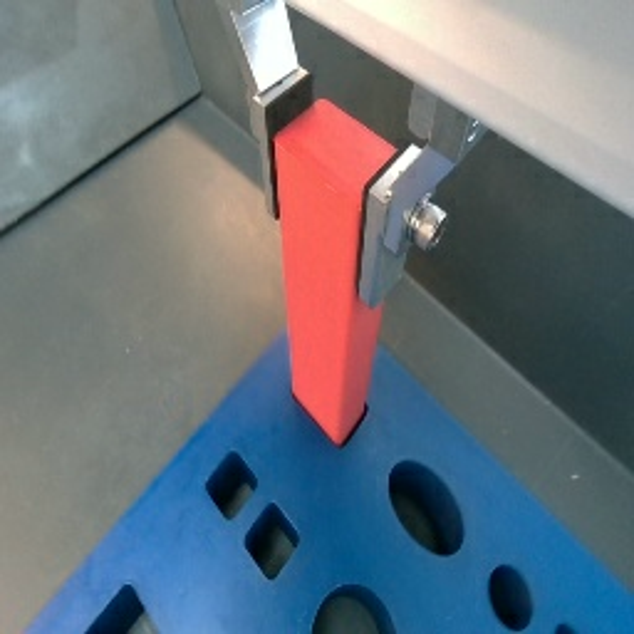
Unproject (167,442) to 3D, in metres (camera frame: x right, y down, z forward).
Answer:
(-0.103, 0.068, 0.278)

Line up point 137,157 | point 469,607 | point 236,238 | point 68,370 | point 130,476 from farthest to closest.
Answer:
point 137,157 > point 236,238 > point 68,370 > point 130,476 > point 469,607

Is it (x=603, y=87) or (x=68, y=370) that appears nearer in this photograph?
(x=603, y=87)

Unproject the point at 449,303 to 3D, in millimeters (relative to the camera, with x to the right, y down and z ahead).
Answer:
(118, -9, 326)

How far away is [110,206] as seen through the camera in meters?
0.376

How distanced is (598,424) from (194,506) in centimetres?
27.9

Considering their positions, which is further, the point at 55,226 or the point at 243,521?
the point at 55,226

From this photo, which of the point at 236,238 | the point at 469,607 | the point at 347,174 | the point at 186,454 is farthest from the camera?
the point at 236,238

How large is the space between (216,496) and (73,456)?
0.382 ft

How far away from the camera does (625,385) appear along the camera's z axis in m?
0.254

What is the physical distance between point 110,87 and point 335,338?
0.377m

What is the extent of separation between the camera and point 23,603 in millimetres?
235

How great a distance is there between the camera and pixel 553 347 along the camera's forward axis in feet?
0.913

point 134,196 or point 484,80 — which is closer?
point 484,80

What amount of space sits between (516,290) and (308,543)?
201 mm

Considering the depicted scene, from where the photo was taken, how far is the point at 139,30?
418 mm

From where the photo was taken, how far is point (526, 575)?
199 millimetres

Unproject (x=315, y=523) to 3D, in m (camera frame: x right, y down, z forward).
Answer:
(0.003, 0.084, 0.209)

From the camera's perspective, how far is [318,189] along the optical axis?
0.125 metres

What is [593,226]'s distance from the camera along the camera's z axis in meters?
0.234

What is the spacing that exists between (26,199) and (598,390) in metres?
0.498

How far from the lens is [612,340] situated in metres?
0.250

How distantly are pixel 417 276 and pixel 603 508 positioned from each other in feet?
0.594
